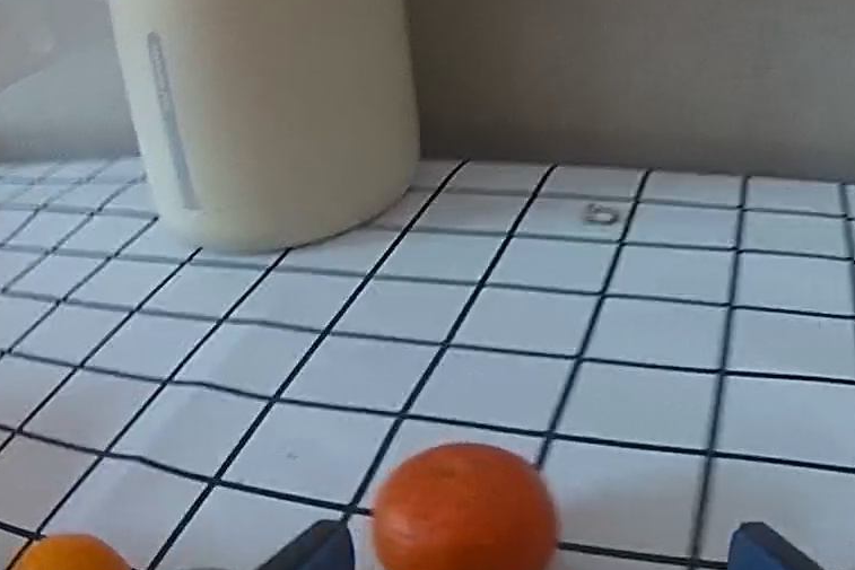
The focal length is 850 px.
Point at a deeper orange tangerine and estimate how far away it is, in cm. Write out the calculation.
Pixel: (469, 525)
Edge pixels: (368, 514), (558, 541)
Apparent size = √((558 - 368)² + (541 - 514)²) = 192 px
Real size ≈ 4.5 cm
Depth = focal length · real size / apparent size = 850 · 4.5 / 192 = 19.9 cm
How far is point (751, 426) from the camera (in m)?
0.252
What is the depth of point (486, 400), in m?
0.270
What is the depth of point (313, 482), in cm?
24.2
